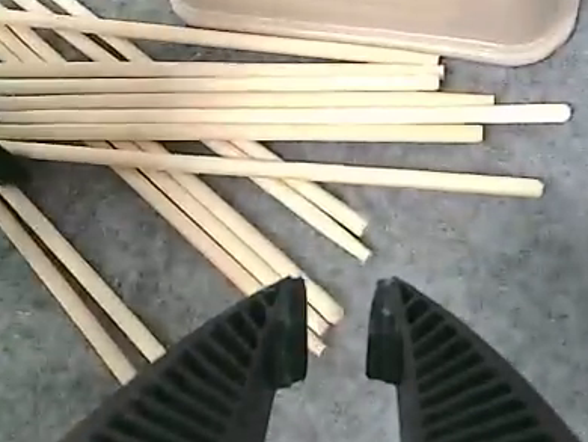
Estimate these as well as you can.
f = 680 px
<question>If I'm looking through this camera, how far away is the point at 437,154? Round it. Tell me briefly.</question>
<answer>21 centimeters or so.</answer>
<question>I want to know how far the point at 475,239 is from the camera. Round it. Tell me briefly.</question>
<answer>The point at 475,239 sits about 20 centimeters away.</answer>
<question>What distance separates the point at 416,104 from the camera? Round it. Tell me briefly.</question>
<answer>Approximately 21 centimeters.</answer>
<question>How far are the point at 241,317 and the point at 49,266 from each other? Round it. Tell me briefly.</question>
<answer>About 14 centimeters, straight-line.</answer>
<question>How far into the scene is the point at 49,266, counting from the camera? Round it. Tell me briefly.</question>
<answer>It's 24 centimeters away.</answer>
<question>Depth to the point at 251,430, please. Round it. Tell me briefly.</question>
<answer>Around 10 centimeters.</answer>
<question>The point at 211,79 or the point at 241,317, which one's closer? Tell me briefly.</question>
<answer>It's the point at 241,317.</answer>
